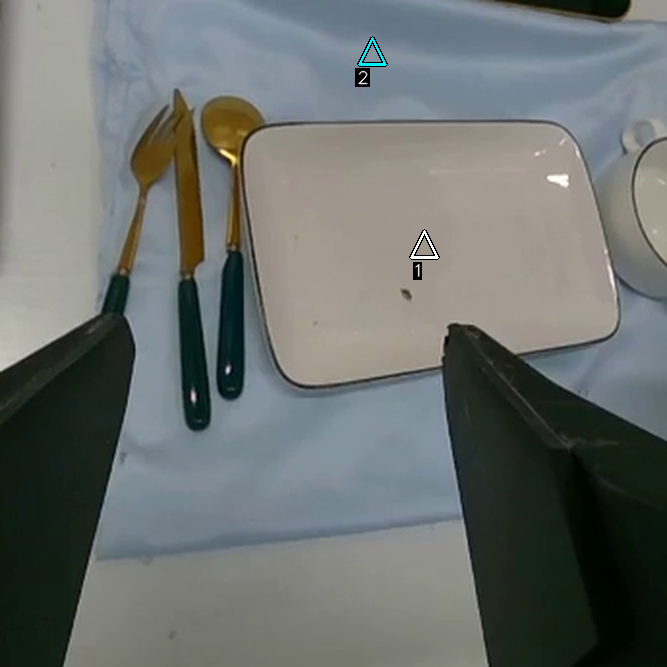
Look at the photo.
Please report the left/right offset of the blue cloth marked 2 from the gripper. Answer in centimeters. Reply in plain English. The side offset from the fingertips to the blue cloth marked 2 works out to 4.2 cm right.
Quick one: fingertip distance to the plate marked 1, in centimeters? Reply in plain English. The plate marked 1 is located 33.5 cm from the end effector's fingertips.
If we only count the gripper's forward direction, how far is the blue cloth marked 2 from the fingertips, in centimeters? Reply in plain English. Moving straight along its axis, the tool tip reaches the level of the blue cloth marked 2 after 34.1 cm.
